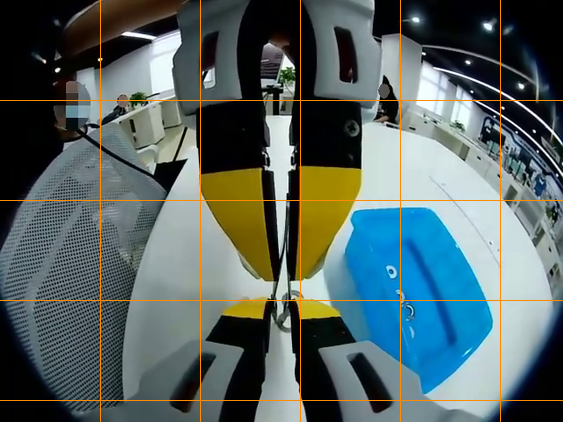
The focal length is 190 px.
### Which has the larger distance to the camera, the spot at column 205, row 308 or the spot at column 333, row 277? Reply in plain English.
The spot at column 333, row 277, I'd say.

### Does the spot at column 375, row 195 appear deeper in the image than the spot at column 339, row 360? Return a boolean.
True

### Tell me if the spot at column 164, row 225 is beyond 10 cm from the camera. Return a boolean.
True

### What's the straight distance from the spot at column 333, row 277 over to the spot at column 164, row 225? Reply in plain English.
About 21.6 cm apart.

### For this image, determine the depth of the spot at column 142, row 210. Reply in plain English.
Somewhere near 20.4 cm.

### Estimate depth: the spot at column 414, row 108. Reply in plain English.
306.2 cm, roughly.

